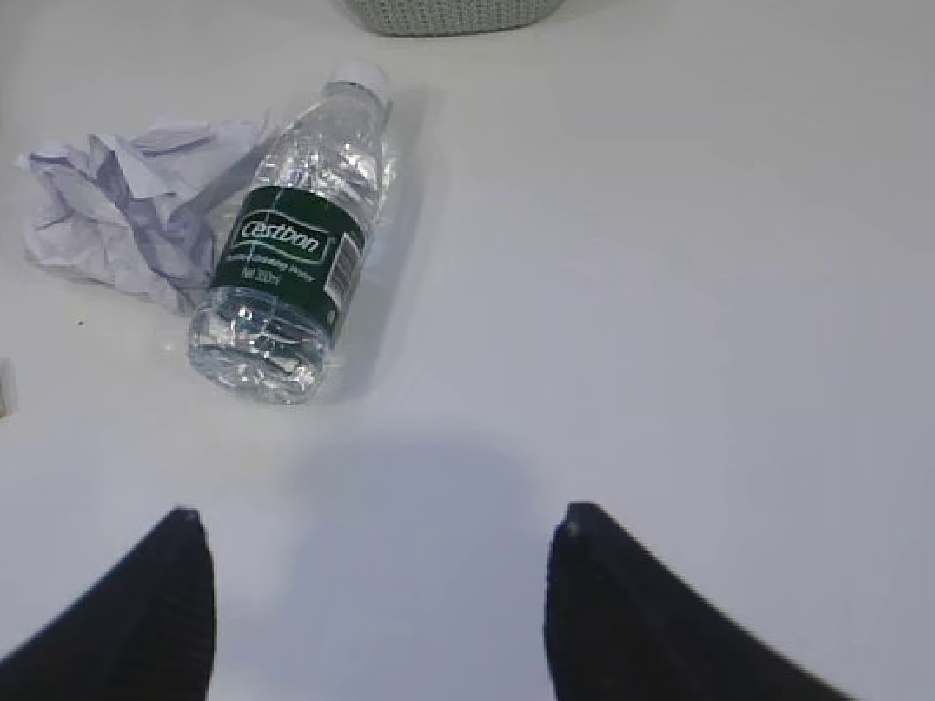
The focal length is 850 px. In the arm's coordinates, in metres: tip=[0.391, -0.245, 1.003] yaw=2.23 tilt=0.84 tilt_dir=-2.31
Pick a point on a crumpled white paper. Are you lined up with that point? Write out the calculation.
Crumpled white paper: pixel (127, 202)
Going straight down, the gripper lands at: (481, 643)
Error right in the image ~ -0.133 m
Error up in the image ~ 0.176 m
Image right, in the arm's axes = (cos(yaw), sin(yaw)) = (cos(2.23), sin(2.23)) = (-0.612, 0.790)
Image up, in the arm's axes = (-sin(yaw), cos(yaw)) = (-0.790, -0.612)
Move = error right * image right + error up * image up = -0.133 * (-0.612, 0.790) + 0.176 * (-0.790, -0.612) = (-0.058, -0.213) m
Target = tip + move = (0.391, -0.245) + (-0.058, -0.213) = (0.333, -0.458) m
Length of the move = sqrt((-0.058)**2 + (-0.213)**2) = 0.221 m
Lined up (within 0.02 m)? 0.221 >= 0.02, so no
